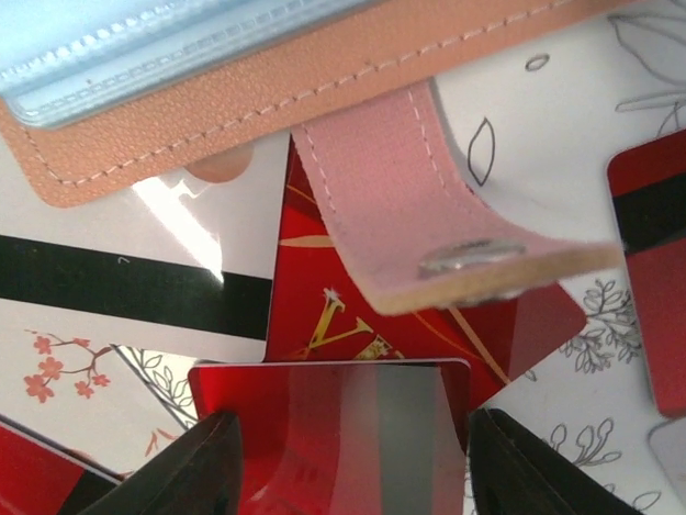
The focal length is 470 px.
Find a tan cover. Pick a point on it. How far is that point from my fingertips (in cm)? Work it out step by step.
Where the fingertips would meet: at (361, 435), depth ≈ 9.5 cm
Tan cover: at (406, 38), depth ≈ 6.1 cm
Forward = object depth - fingertip depth = 6.1 - 9.5 = -3.4 cm
Right of the fingertips ≈ 0.5 cm
Down from the fingertips ≈ -6.4 cm
Straight-line distance = √(forward² + right² + down²) = √((-3.4)² + 0.5² + (-6.4)²) = 7.3 cm
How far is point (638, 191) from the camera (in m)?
0.075
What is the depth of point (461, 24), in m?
0.060
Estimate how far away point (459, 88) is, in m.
0.070
